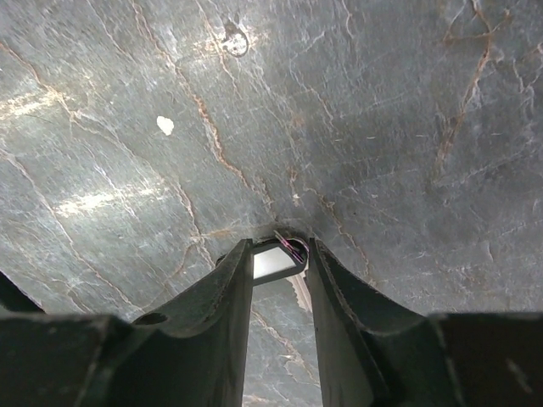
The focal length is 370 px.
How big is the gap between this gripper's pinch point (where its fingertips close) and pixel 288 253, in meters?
0.010

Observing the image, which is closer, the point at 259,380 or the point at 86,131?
the point at 86,131

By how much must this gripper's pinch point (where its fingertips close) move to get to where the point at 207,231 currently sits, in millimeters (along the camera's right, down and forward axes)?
(-32, -6, 14)

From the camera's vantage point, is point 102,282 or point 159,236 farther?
point 102,282

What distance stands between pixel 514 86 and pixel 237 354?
10.7 cm

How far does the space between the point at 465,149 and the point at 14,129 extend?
0.167 meters

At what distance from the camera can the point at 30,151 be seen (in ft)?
0.501

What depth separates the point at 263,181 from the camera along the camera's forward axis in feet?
0.459

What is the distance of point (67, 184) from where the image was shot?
0.528 feet

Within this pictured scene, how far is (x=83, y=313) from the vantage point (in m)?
0.233

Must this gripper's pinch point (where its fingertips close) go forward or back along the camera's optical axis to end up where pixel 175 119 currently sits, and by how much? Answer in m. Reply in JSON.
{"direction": "back", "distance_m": 0.020}

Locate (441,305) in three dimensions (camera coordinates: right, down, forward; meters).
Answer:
(0.079, 0.048, 0.166)

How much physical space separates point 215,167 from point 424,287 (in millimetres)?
105

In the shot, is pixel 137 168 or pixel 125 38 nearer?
pixel 125 38

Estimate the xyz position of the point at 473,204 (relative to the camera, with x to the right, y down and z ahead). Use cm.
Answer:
(7.3, 0.0, 12.9)

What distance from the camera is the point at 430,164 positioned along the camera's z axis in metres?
0.122

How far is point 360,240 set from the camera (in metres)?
0.150

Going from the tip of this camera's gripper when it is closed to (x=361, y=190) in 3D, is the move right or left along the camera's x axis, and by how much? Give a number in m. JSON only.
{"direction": "right", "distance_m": 0.030}

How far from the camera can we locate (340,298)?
86 mm

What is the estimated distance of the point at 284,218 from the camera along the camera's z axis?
0.150 m

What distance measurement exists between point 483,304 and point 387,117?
10.5cm

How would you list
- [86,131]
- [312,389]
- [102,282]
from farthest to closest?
[312,389] → [102,282] → [86,131]

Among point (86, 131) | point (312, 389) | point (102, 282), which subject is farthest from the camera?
point (312, 389)

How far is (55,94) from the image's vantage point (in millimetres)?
133

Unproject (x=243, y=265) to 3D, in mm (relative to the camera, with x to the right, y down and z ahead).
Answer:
(-9, 20, 116)

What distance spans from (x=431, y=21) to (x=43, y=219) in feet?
0.601

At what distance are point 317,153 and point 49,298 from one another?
197mm
